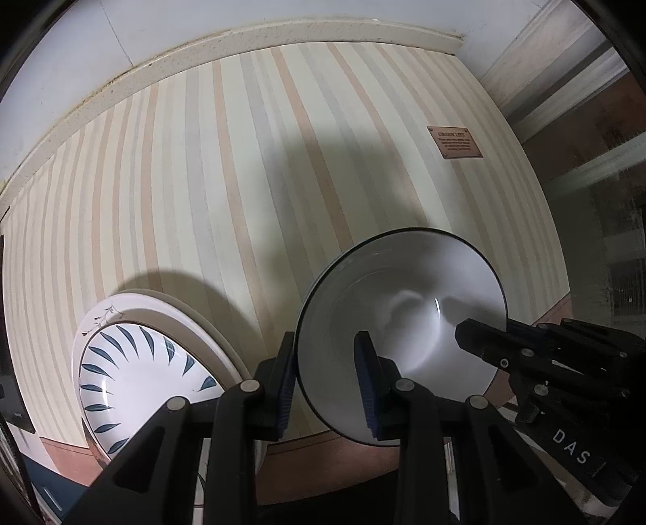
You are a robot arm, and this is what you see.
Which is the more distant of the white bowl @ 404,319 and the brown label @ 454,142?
The brown label
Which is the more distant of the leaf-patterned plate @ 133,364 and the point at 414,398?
The leaf-patterned plate @ 133,364
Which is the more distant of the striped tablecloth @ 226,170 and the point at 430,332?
The striped tablecloth @ 226,170
